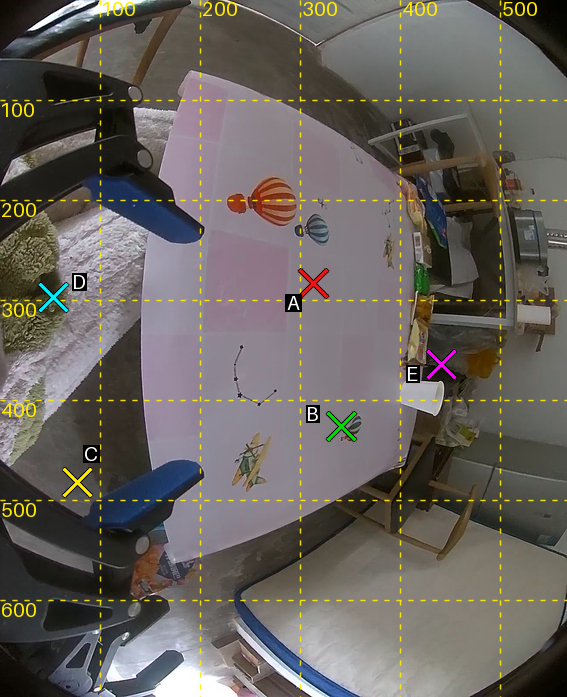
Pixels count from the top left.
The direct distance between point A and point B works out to 208 millimetres.
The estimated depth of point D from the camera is 149 millimetres.
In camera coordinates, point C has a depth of 493 millimetres.
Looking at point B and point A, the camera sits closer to point A.
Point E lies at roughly 1584 millimetres from the camera.
